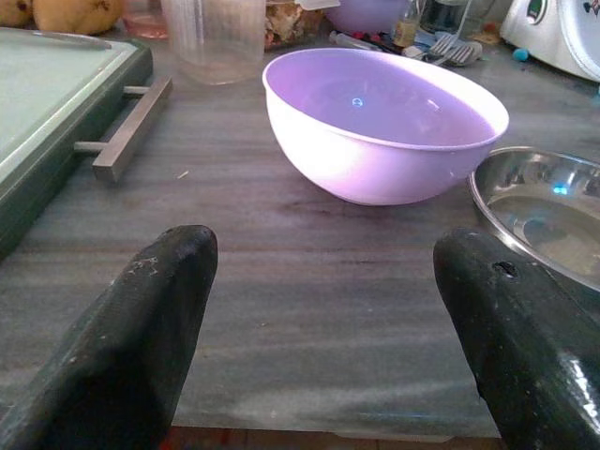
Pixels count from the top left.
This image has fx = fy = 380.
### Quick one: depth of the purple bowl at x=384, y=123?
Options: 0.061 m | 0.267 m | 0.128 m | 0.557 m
0.267 m

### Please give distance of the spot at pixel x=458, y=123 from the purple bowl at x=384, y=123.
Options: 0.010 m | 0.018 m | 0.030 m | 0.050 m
0.050 m

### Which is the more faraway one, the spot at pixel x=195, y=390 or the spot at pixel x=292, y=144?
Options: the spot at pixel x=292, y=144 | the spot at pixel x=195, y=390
the spot at pixel x=292, y=144

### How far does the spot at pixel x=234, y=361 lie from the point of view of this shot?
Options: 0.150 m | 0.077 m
0.150 m

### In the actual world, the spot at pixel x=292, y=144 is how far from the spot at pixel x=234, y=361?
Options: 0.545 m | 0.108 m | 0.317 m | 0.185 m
0.108 m

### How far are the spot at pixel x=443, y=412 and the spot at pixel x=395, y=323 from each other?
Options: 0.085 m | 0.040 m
0.040 m

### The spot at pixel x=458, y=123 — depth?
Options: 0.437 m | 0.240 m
0.240 m

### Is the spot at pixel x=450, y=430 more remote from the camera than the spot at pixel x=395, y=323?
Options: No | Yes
No

